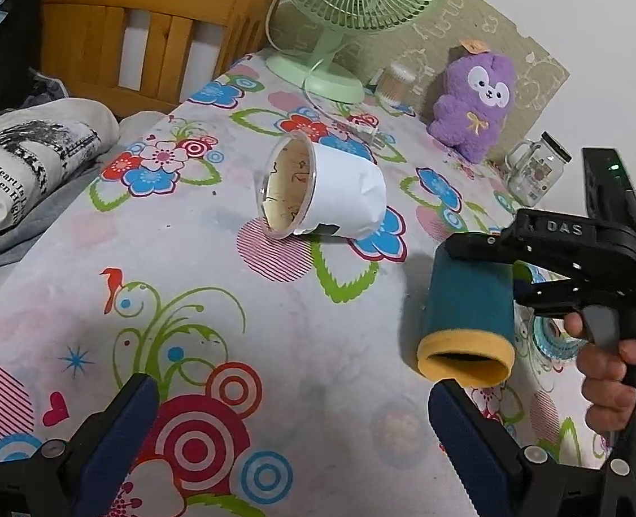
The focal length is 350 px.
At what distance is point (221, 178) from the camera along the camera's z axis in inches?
10.73

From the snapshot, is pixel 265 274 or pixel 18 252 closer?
pixel 265 274

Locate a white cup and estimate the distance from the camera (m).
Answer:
(324,194), 0.217 m

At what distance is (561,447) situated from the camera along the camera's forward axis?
0.236m

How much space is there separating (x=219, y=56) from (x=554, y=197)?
820 millimetres

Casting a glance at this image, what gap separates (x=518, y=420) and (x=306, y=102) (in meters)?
0.449

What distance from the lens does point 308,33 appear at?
55.0 centimetres

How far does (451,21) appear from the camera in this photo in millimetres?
502

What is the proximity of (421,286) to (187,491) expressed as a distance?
235mm

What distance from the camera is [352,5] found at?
0.355 metres

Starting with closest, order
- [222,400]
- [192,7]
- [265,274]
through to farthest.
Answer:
[222,400]
[265,274]
[192,7]

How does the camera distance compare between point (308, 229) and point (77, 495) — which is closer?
point (77, 495)

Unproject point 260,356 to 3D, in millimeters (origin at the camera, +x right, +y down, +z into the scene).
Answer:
(-32, 55, 188)

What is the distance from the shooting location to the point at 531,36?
478mm

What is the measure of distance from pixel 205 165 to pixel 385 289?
0.180 meters

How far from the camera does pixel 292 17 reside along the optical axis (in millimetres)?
530

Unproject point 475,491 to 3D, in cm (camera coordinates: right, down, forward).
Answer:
(4.4, 6.1, 7.1)

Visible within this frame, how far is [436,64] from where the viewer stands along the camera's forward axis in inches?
22.41
